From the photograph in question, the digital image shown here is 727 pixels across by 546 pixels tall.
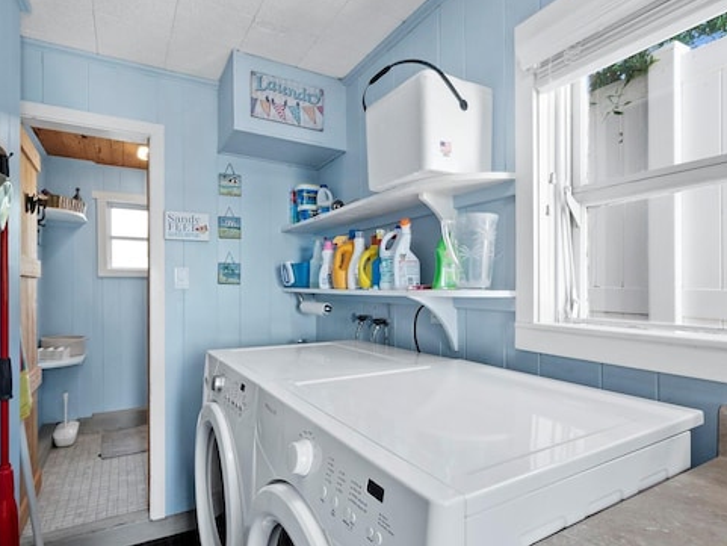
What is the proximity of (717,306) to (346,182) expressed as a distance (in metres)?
1.71

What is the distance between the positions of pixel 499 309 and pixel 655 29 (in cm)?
85

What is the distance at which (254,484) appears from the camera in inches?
41.6

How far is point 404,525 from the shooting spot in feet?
1.83

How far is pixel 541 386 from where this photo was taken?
3.77ft

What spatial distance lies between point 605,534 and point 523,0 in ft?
4.79

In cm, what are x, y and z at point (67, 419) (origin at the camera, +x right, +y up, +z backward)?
(-234, -116, -339)

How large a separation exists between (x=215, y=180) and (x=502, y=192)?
5.28 feet

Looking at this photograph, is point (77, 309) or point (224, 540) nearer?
point (224, 540)

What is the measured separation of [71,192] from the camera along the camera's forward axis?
3651mm

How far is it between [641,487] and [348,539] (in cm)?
52

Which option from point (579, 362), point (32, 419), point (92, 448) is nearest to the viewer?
point (579, 362)

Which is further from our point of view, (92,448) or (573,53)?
(92,448)

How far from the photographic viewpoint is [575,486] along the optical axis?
0.66 metres

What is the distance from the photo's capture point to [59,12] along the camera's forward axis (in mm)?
1823

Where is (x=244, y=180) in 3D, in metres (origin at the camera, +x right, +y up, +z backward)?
(-0.68, 0.52, -2.48)

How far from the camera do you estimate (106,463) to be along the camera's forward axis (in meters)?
2.88

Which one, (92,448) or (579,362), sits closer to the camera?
(579,362)

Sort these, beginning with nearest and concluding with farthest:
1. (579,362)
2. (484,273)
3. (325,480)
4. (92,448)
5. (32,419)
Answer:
(325,480), (579,362), (484,273), (32,419), (92,448)

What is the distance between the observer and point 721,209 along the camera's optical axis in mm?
1065

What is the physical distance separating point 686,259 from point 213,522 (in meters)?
1.67

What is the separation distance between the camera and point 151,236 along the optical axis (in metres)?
2.25

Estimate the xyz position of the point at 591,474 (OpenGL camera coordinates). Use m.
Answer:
(0.36, -0.32, -0.69)
